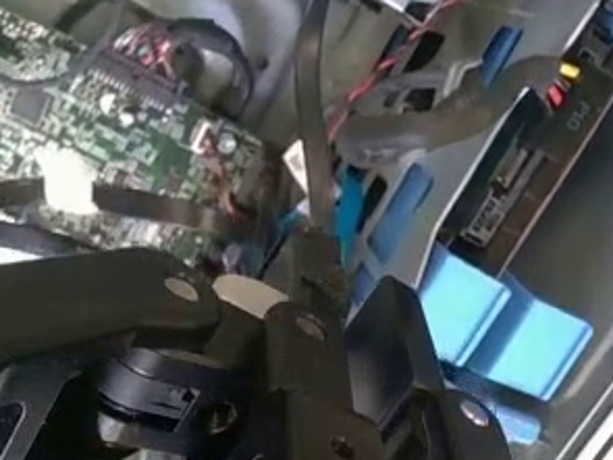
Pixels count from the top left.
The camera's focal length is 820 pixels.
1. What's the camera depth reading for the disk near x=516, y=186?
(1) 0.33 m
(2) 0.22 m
2
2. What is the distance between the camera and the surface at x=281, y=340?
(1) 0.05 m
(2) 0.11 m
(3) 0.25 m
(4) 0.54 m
2
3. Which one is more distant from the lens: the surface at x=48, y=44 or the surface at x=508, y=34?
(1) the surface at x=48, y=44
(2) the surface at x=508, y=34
1
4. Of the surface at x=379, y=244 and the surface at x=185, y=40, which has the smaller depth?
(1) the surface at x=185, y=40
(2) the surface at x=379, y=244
2
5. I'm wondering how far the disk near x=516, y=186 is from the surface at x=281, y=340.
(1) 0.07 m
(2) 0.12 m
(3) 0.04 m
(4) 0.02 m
2
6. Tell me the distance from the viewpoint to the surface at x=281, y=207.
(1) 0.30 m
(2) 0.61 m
1
